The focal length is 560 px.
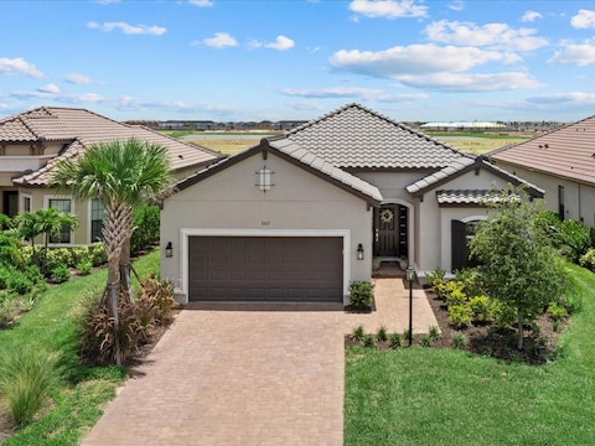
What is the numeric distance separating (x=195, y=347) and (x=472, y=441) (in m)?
7.25

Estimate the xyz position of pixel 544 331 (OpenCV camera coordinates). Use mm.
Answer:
(6402, 2809, 14184)

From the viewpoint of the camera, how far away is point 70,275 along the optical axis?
2053 cm

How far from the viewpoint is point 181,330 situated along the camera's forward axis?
15.2m

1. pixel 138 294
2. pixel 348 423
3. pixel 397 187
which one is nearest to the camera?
pixel 348 423

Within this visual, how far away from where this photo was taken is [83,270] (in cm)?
2107

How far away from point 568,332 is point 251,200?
963 centimetres

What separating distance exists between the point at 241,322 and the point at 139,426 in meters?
5.89

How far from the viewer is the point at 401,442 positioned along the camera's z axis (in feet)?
29.4

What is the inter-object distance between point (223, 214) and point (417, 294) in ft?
22.3

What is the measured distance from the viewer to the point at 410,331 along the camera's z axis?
13735 mm

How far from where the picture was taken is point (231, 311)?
658 inches

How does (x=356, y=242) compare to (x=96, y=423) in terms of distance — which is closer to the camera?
(x=96, y=423)

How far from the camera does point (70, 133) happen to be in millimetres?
26769

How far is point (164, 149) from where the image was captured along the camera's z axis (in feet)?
47.1

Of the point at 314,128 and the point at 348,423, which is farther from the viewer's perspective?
the point at 314,128

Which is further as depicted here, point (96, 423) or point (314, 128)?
point (314, 128)

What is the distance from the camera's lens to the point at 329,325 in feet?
50.4

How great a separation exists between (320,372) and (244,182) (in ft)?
23.4

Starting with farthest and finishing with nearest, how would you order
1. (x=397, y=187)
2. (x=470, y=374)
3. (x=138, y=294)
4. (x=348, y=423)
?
(x=397, y=187)
(x=138, y=294)
(x=470, y=374)
(x=348, y=423)

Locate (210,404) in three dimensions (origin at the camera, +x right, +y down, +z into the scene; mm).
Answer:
(-1642, 3431, 10740)

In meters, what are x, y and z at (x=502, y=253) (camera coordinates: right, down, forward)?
(4.79, 0.71, 12.86)

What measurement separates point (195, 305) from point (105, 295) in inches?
170
